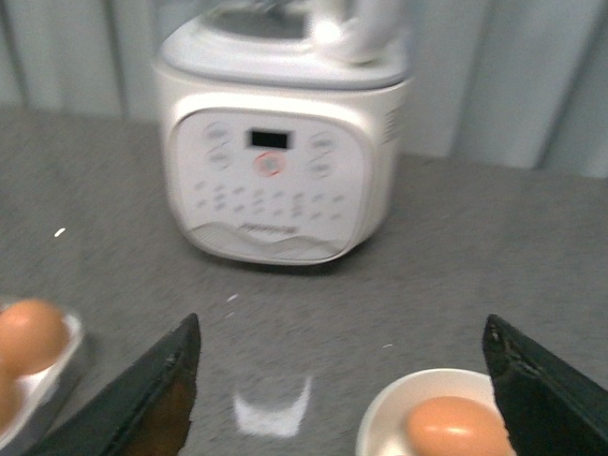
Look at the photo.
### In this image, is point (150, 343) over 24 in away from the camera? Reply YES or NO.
NO

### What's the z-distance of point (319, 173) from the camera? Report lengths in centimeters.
Close to 30.5 cm.

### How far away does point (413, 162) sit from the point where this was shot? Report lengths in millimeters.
The depth is 577 mm.

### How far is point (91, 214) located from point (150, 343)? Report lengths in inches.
It's about 7.9 in.

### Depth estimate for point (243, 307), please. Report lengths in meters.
0.350 m or so.

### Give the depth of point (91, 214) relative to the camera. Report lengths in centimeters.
Its depth is about 44.8 cm.

